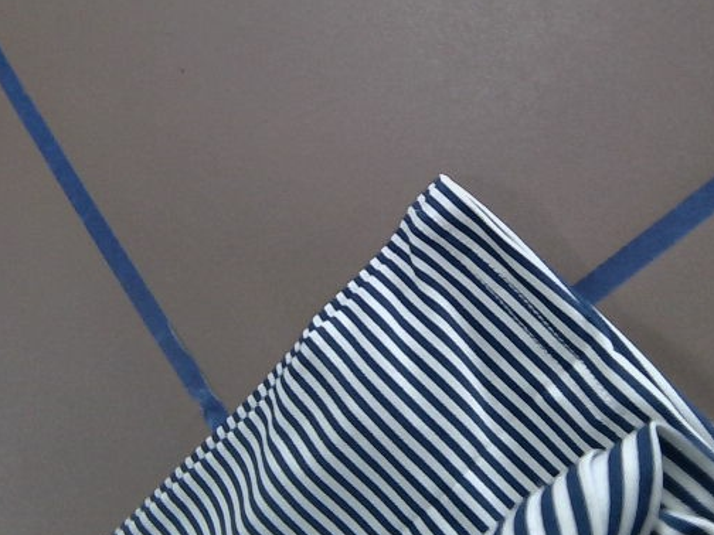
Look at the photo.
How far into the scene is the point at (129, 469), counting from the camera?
About 27.0 centimetres.
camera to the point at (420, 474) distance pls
About 22.5 centimetres.
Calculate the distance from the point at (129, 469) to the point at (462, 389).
About 14.3 centimetres.
